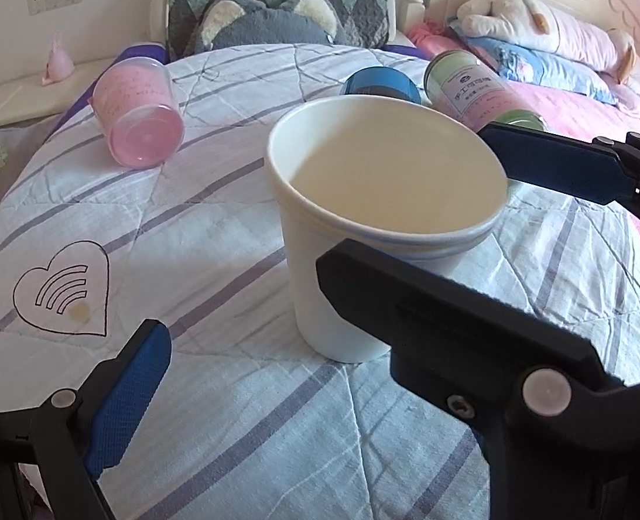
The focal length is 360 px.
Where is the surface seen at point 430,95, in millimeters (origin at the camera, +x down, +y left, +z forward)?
(-153, -106, 304)

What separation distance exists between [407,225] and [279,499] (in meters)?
0.114

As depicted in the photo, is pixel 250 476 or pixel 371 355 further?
pixel 371 355

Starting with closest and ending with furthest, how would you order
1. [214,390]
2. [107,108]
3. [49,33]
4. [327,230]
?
[327,230]
[214,390]
[107,108]
[49,33]

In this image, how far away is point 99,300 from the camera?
0.508ft

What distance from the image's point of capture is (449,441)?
12.9 cm

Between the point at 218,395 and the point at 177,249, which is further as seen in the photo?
the point at 177,249

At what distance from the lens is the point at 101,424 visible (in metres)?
0.066

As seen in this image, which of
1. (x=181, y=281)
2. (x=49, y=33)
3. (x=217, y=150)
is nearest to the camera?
(x=181, y=281)

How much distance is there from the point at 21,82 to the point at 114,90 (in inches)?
53.15

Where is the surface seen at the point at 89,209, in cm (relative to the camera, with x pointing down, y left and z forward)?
(-2.9, 14.6, 19.4)

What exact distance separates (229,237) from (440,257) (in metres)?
0.132

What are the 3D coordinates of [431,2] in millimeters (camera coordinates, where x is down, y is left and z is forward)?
(-893, -414, 995)

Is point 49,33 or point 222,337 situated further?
point 49,33

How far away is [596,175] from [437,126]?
61 mm

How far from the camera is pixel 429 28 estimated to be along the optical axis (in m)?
1.047

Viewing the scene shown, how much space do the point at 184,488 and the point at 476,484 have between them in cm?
11.2

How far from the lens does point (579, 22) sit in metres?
0.912

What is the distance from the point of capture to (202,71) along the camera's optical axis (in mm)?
347

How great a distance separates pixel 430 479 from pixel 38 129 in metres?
1.102

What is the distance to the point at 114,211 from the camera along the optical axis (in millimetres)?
195

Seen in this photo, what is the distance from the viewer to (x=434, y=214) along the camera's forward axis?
0.127 meters

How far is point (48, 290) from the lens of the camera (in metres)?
0.153
